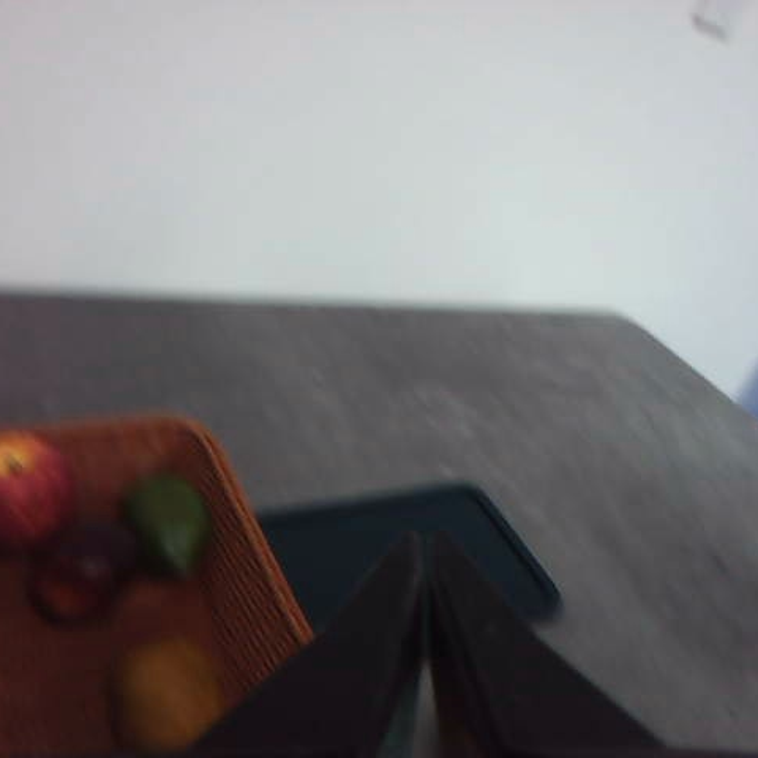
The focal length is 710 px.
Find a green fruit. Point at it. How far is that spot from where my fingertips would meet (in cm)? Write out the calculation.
Where the fingertips would meet: pixel (431, 552), depth ≈ 12.3 cm
Green fruit: pixel (166, 514), depth ≈ 48.8 cm
Ahead = object depth - fingertip depth = 48.8 - 12.3 = 36.5 cm
Right of the fingertips ≈ -17.7 cm
Down from the fingertips ≈ 6.2 cm
Distance = √(ahead² + right² + down²) = √(36.5² + (-17.7)² + 6.2²) = 41.0 cm
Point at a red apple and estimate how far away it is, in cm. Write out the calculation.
Location: (15, 480)
Edges: (15, 433), (15, 550)
Size in pixels = 550 - 433 = 117 px
Real size ≈ 7.6 cm
Distance = focal length × real size / size in pixels = 710 × 7.6 / 117 = 46.1 cm
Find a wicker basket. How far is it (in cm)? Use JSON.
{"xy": [11, 679], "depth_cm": 41.6}
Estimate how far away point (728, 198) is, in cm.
123.7
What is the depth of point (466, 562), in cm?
10.7
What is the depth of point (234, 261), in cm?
85.1
